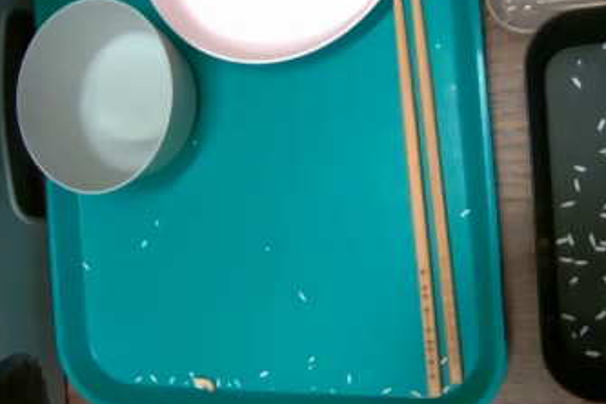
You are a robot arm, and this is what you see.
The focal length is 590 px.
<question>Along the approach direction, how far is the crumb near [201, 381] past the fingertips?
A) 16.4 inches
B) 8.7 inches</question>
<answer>B</answer>
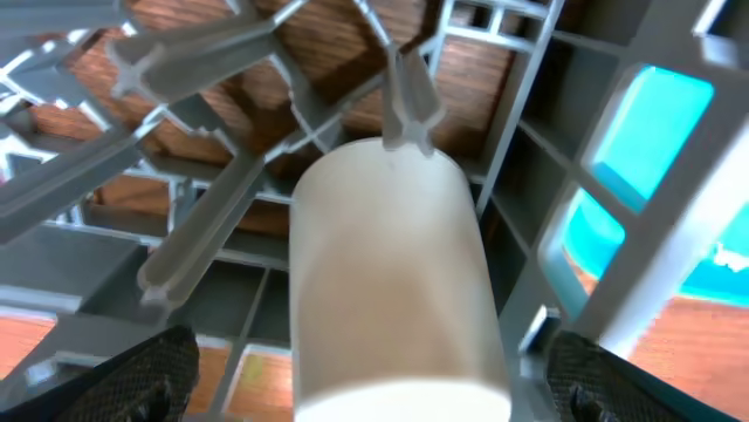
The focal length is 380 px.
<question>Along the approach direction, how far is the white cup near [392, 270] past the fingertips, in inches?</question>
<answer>0.5 inches</answer>
